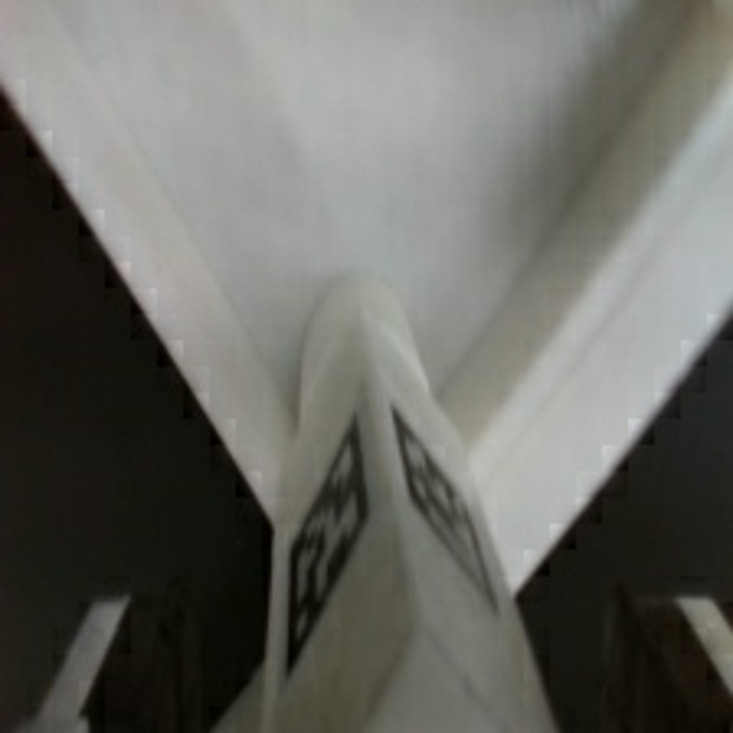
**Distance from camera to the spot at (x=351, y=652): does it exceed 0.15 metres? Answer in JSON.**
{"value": false}

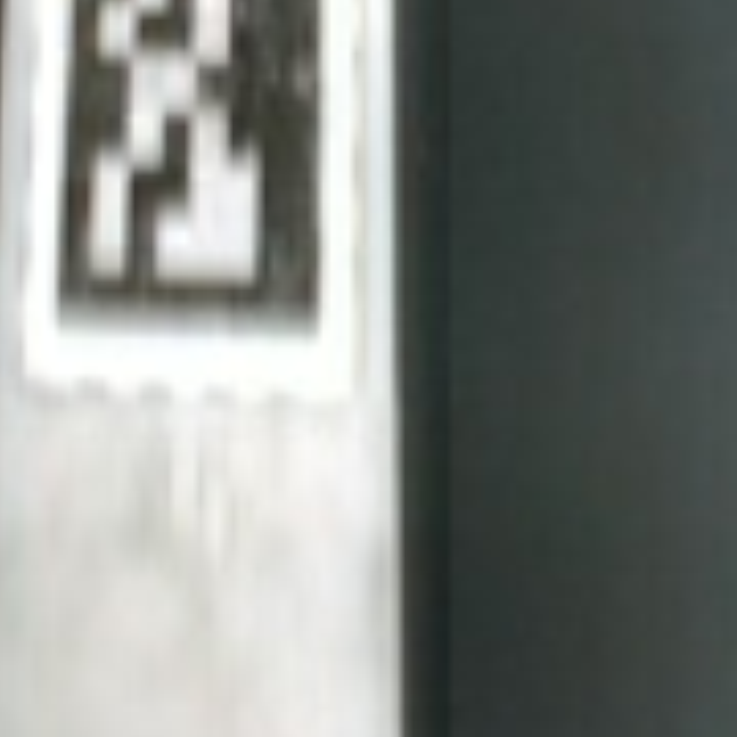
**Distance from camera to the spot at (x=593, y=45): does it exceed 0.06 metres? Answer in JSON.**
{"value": true}

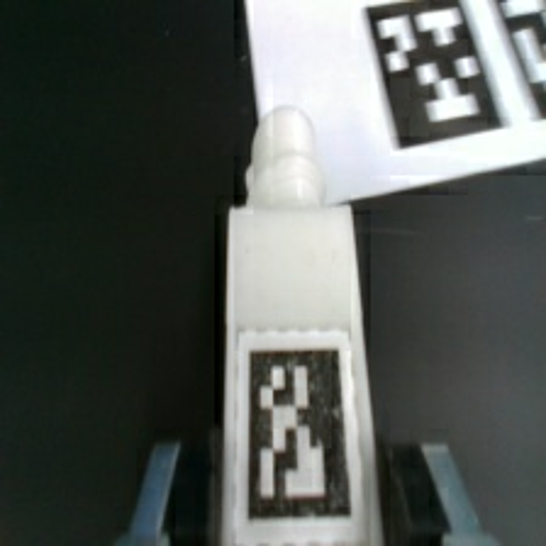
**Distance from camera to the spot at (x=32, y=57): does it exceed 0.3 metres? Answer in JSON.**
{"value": false}

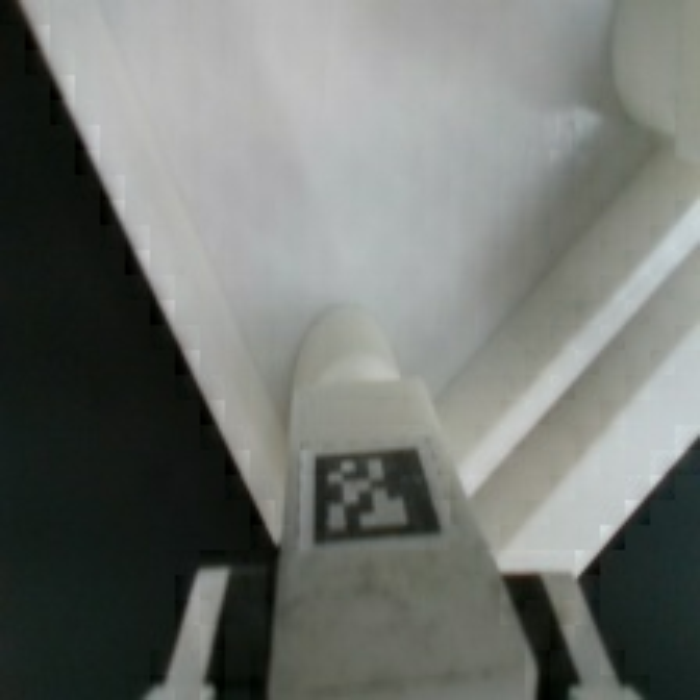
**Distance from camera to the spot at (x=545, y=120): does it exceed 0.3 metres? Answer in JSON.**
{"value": false}

